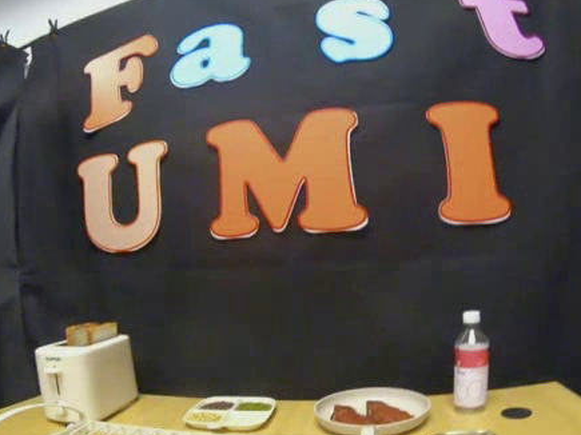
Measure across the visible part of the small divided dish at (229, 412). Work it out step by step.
True size ≈ 15.5 cm
Opposite edges: (184, 414), (274, 414)
Size in pixels = 274 - 184 = 90 px
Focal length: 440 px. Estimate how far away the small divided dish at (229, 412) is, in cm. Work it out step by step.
Depth = focal length · true size / size in pixels = 440 · 15.5 / 90 = 75.8 cm
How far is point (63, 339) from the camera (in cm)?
106.3
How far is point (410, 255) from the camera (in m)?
0.825
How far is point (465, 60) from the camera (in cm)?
79.6
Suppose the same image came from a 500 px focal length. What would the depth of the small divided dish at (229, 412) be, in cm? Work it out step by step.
Depth = focal length · true size / size in pixels = 500 · 15.5 / 90 = 86.1 cm
